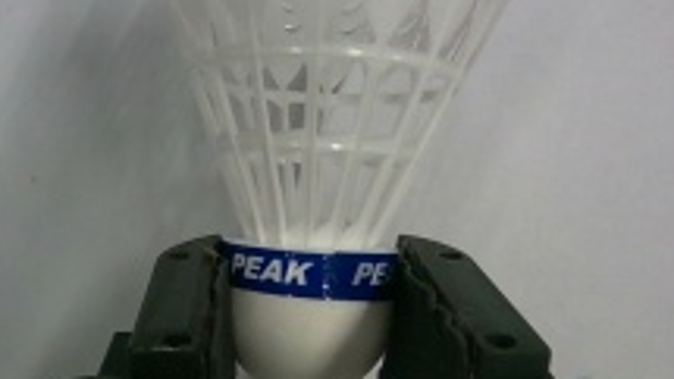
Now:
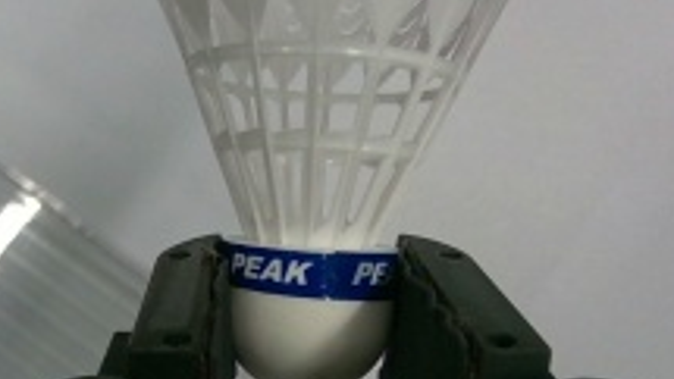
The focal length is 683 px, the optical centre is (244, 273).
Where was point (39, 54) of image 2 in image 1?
out of view
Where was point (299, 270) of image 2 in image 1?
moved
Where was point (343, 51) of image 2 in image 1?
moved
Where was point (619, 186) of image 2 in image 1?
out of view
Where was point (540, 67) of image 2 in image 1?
hidden
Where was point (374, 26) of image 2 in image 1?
moved
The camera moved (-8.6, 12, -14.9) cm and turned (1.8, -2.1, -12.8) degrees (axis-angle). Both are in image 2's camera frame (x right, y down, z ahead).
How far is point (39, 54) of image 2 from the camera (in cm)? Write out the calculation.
Same point in image 1: out of view, so can't triangulate
Estimated depth ≈ 27.6 cm
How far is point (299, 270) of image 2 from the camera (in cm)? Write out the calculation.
Same point in image 1: it moved, so can't triangulate
Estimated depth ≈ 8.3 cm
